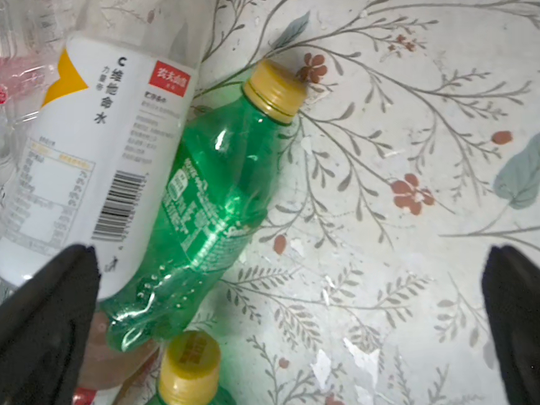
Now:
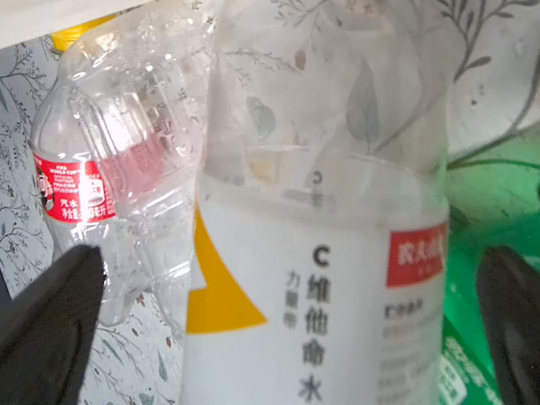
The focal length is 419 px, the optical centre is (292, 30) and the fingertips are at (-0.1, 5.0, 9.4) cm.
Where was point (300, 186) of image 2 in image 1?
[121, 35]
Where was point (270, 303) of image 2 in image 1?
[91, 79]
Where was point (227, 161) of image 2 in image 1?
[88, 21]
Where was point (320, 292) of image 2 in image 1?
[117, 76]
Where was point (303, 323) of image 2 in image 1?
[105, 89]
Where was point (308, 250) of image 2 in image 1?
[116, 58]
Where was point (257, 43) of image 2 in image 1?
out of view
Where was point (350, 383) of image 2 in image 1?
[120, 118]
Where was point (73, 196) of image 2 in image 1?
out of view
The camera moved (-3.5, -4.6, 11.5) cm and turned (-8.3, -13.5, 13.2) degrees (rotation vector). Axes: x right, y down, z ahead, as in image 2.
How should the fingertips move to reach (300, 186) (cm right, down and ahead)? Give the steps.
Same point in image 1: (121, 35)
Lens distortion: small
Corrected for the turn = (121, 35) rotated by (8.3, 13.5, -13.2) degrees = (225, 2)
Shift in y = 2 − 186 = -184 px
Pixels from centre = 2 − 30 = -28 px
Depth = (focal length × move down − pixels from centre × move ahead) ÷ shift = (419 × (-4.6) − (-28) × 11.5) ÷ (-184) = (-1927.4 − (-322)) ÷ (-184) = -1605.4 ÷ (-184) = 8.7 cm
Right of the camera ≈ 0.2 cm
Down from the camera ≈ 3.1 cm
Offset = (right, down, depth) − fingertips = (0.2, 3.1, 8.7) − (-0.1, 5.0, 9.4) = (0.3, -1.9, -0.7) cm
If I closed now, would that point be between the fingertips? no
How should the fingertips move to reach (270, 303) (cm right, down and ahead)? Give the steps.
Same point in image 1: (91, 79)
Lens distortion: small
Corrected for the turn = (91, 79) rotated by (8.3, 13.5, -13.2) degrees = (211, 47)
Shift in y = 47 − 303 = -256 px
Pixels from centre = 47 − 30 = 17 px
Depth = (focal length × move down − pixels from centre × move ahead) ÷ shift = (419 × (-4.6) − 17 × 11.5) ÷ (-256) = (-1927.4 − 195.5) ÷ (-256) = -2122.9 ÷ (-256) = 8.3 cm
Right of the camera ≈ -0.4 cm
Down from the camera ≈ 5.1 cm
Offset = (right, down, depth) − fingertips = (-0.4, 5.1, 8.3) − (-0.1, 5.0, 9.4) = (-0.3, 0.1, -1.1) cm
If I closed now, would that point be between the fingertips? yes
